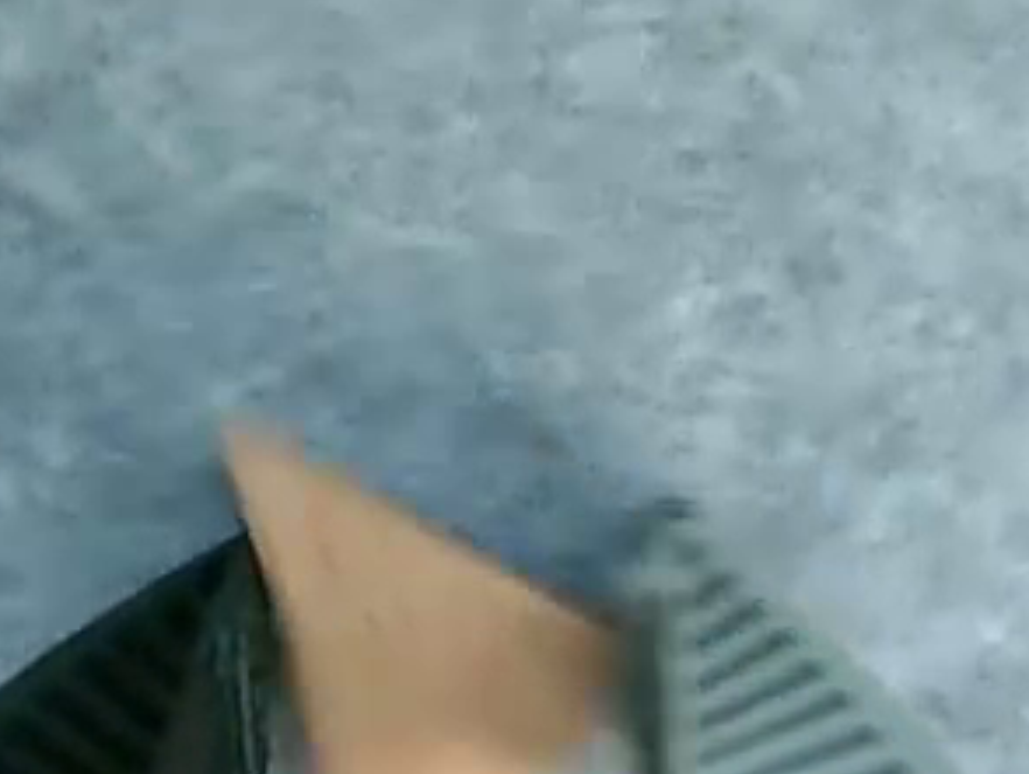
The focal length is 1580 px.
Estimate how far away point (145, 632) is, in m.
0.11
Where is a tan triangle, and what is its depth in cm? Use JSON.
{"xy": [425, 702], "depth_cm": 11.8}
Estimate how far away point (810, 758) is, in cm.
9.8
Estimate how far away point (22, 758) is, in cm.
10.2
